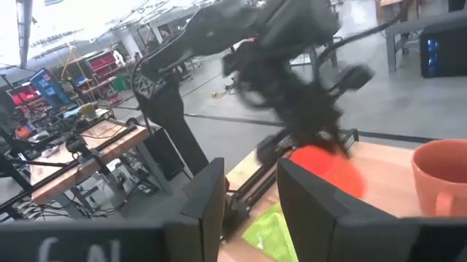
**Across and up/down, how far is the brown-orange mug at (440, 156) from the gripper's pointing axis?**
right: 28.1 centimetres / down: 9.5 centimetres

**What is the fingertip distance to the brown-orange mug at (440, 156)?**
approx. 36.0 centimetres

